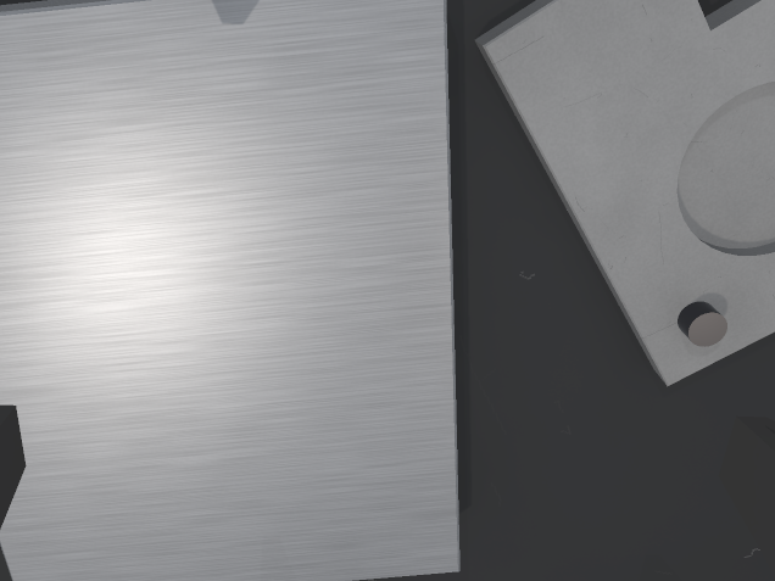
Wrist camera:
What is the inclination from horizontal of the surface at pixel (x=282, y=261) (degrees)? approx. 0 degrees
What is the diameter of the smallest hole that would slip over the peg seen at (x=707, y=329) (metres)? approx. 0.01 metres
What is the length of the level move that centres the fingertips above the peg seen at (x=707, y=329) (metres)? approx. 0.11 metres
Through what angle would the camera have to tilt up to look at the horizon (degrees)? approx. 64 degrees
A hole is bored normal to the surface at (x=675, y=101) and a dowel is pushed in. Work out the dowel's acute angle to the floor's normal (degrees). approx. 0 degrees
